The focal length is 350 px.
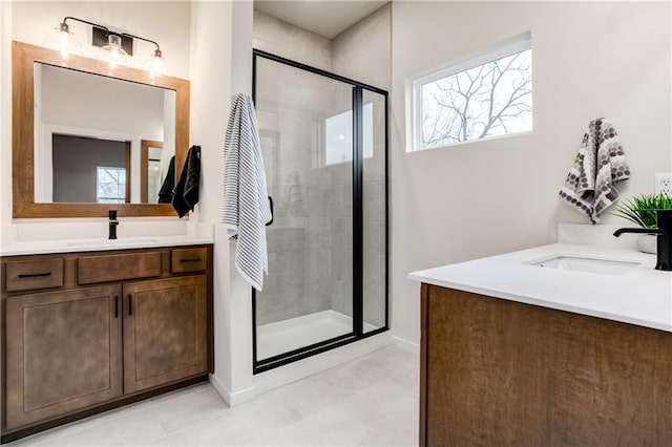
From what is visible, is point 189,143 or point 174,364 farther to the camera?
point 189,143

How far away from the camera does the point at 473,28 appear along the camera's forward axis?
2.29 meters

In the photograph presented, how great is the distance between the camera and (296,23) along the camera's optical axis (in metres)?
3.26

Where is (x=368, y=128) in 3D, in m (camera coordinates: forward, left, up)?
(2.87, -0.27, 0.79)

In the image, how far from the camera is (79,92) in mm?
2219

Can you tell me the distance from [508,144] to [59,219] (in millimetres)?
2820

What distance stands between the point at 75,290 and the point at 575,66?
2842 mm

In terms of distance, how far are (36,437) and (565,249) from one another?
2679 mm

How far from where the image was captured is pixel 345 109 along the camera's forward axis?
2859mm

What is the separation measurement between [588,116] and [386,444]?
6.30ft

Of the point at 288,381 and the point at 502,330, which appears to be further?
the point at 288,381

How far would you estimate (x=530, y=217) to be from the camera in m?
2.03

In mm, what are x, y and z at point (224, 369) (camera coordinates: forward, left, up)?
(1979, 641, -839)

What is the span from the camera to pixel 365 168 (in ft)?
9.48

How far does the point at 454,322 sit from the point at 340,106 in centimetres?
232

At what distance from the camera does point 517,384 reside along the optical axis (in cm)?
87

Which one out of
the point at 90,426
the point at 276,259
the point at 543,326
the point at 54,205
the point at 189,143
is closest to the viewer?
the point at 543,326

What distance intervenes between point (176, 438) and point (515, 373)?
1.57 metres

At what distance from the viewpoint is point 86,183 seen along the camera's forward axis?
224 centimetres

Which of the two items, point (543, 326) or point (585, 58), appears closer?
point (543, 326)

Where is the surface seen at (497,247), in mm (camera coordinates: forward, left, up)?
(2201, -1027, -151)

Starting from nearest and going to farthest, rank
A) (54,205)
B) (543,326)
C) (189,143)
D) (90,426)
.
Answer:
(543,326), (90,426), (54,205), (189,143)

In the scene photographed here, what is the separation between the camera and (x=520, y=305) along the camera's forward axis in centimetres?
86
